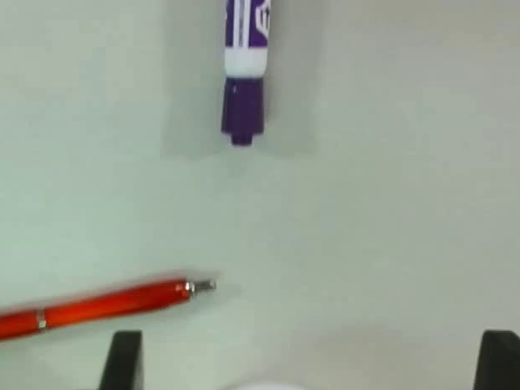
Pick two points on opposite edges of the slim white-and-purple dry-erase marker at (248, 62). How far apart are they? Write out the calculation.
Actual size ≈ 1.6 cm
Opposite edges: (225, 61), (266, 63)
Apparent size = √((266 - 225)² + (63 - 61)²) = 41 px
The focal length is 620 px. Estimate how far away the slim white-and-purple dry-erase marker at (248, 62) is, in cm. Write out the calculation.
Distance = focal length × actual size / apparent size = 620 × 1.6 / 41 = 24.2 cm
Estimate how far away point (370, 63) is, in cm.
25.5
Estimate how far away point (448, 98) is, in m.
0.260
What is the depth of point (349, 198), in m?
0.279
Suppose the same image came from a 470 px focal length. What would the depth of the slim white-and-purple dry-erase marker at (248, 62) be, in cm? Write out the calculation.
Distance = focal length × actual size / apparent size = 470 × 1.6 / 41 = 18.3 cm
